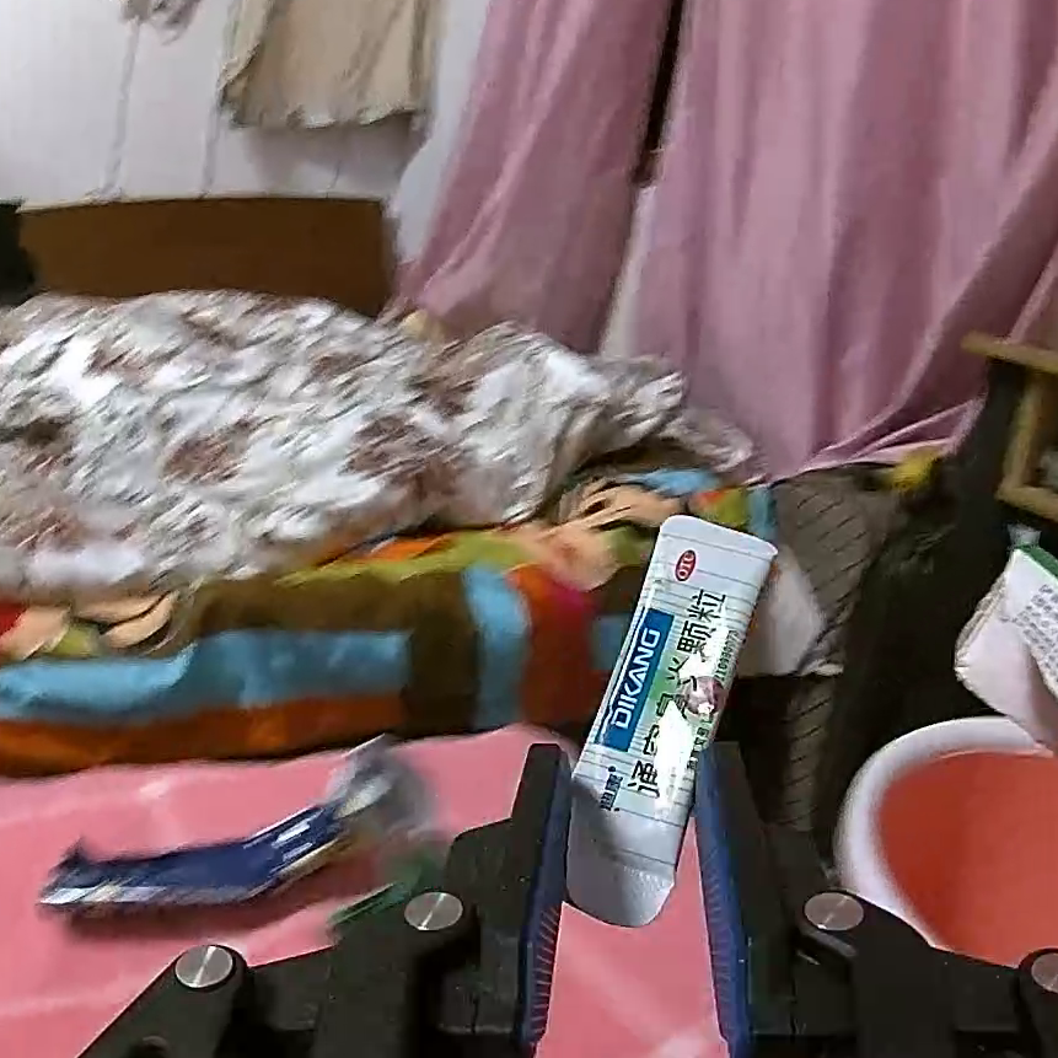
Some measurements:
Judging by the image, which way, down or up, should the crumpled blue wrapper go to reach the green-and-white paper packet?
Up.
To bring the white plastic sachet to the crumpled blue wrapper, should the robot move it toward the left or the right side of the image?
Left.
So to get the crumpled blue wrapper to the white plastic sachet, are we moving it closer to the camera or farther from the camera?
Closer.
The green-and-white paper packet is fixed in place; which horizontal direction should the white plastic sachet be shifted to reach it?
Right.
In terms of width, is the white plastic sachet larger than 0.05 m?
No.
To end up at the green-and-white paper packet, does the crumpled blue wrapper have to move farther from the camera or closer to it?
Closer.
